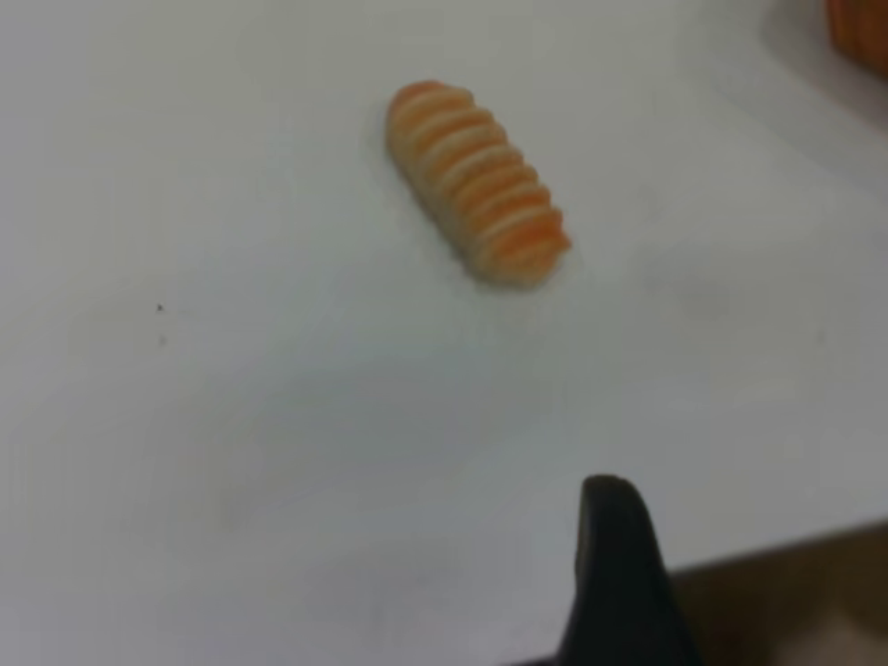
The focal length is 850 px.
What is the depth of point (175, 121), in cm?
51.4
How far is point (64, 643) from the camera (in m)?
0.366
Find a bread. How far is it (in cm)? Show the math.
Location: (489, 204)
Edge pixels: (404, 89), (544, 276)
Apparent size = √((544 − 404)² + (276 − 89)²) = 234 px
True size ≈ 12.3 cm
Depth = focal length × true size / apparent size = 850 × 12.3 / 234 = 44.7 cm
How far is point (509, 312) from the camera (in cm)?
44.9
